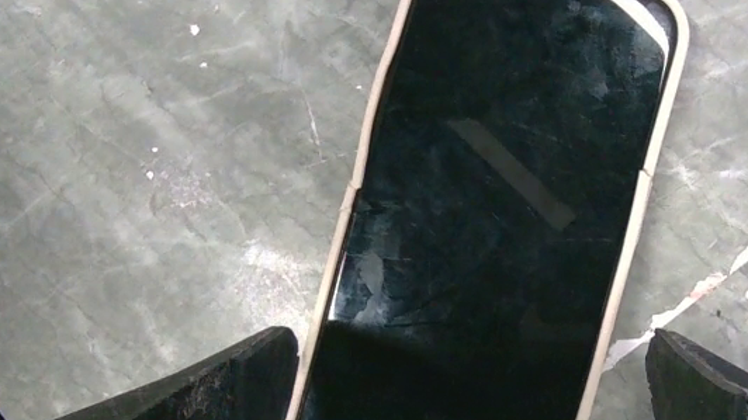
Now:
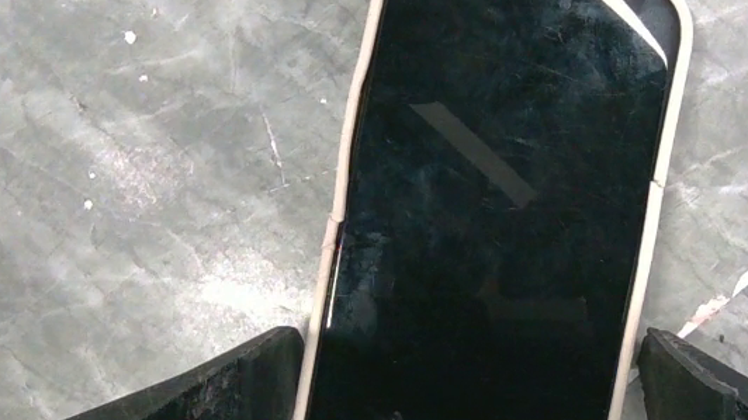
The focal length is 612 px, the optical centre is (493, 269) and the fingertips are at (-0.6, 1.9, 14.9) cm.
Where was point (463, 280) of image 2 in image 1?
[463, 248]
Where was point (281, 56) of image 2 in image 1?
[324, 47]
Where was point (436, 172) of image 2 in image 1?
[446, 149]
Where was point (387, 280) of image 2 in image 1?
[394, 243]
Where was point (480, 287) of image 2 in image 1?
[478, 257]
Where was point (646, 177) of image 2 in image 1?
[636, 166]
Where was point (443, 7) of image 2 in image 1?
[464, 6]
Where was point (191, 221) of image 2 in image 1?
[238, 191]
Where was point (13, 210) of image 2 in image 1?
[86, 178]
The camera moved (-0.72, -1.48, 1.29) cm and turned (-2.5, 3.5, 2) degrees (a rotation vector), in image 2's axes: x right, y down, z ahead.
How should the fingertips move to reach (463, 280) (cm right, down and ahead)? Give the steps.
Match in image 1: (463, 248)
Lens distortion: small
With the camera's turn undone = (463, 248) rotated by (2.5, -3.5, -2) degrees = (424, 223)
Parallax in y = 223 - 280 = -57 px
Pixels from centre = 223 - 269 = -46 px
Depth = (focal length * move down - pixels from centre * move ahead) / parallax = (612 * (-1.48) - (-46) * 1.29) / (-57) = (-905.76 - (-59.34)) / (-57) = -846.42 / (-57) = 14.8 cm
Right of the camera = (x - centre x) * depth / focal length = (463 - 493) * 14.8 / 612 = -0.7 cm
Down from the camera = (y - centre y) * depth / focal length = (280 - 269) * 14.8 / 612 = 0.3 cm
Offset = (right, down, depth) - fingertips = (-0.7, 0.3, 14.8) - (-0.6, 1.9, 14.9) = (-0.1, -1.6, -0.1) cm
Between the fingers? maybe
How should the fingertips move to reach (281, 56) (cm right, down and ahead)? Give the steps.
Match in image 1: (324, 47)
Lens distortion: small
With the camera's turn undone = (324, 47) rotated by (2.5, -3.5, -2) degrees = (271, 19)
Parallax in y = 19 - 56 = -37 px
Pixels from centre = 19 - 269 = -250 px
Depth = (focal length * move down - pixels from centre * move ahead) / parallax = (612 * (-1.48) - (-250) * 1.29) / (-37) = (-905.76 - (-322.5)) / (-37) = -583.26 / (-37) = 15.8 cm
Right of the camera = (x - centre x) * depth / focal length = (281 - 493) * 15.8 / 612 = -5.5 cm
Down from the camera = (y - centre y) * depth / focal length = (56 - 269) * 15.8 / 612 = -5.5 cm
Offset = (right, down, depth) - fingertips = (-5.5, -5.5, 15.8) - (-0.6, 1.9, 14.9) = (-4.9, -7.4, 0.9) cm
Between the fingers? no
